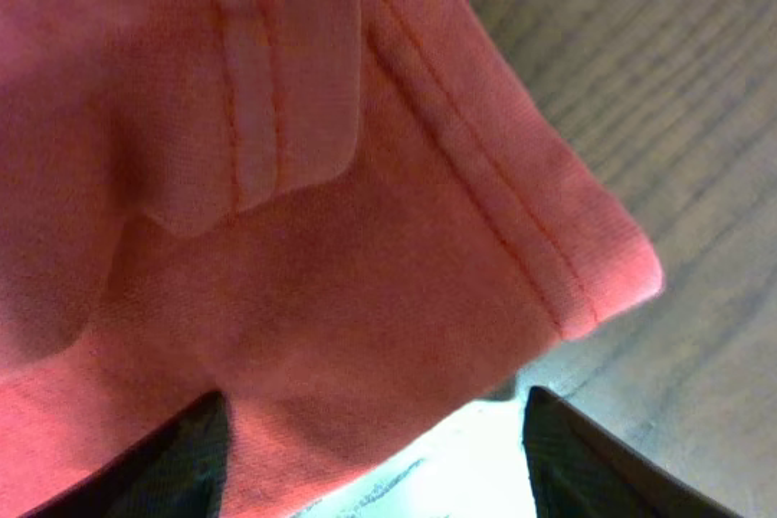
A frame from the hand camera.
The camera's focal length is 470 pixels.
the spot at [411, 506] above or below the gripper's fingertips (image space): below
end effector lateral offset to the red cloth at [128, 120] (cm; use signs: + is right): -4.1
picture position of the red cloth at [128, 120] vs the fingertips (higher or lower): higher
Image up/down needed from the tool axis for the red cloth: up
